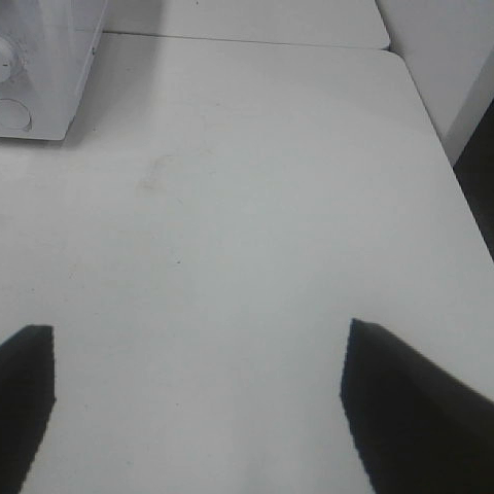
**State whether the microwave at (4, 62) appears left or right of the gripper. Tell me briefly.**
Left, that's it.

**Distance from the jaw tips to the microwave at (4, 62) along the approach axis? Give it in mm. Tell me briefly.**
About 355 mm.

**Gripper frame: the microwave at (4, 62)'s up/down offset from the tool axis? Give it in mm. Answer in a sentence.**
Move 47 mm up.

